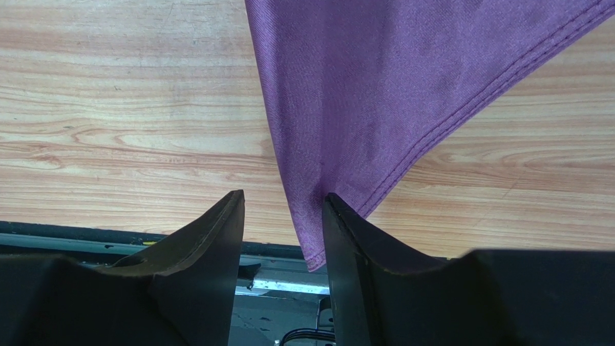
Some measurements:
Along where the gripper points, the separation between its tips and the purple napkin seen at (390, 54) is 3 centimetres.
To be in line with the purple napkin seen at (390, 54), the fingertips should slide 4 centimetres right.
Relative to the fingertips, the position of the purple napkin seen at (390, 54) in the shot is higher.
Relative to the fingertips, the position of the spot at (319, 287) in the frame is lower.
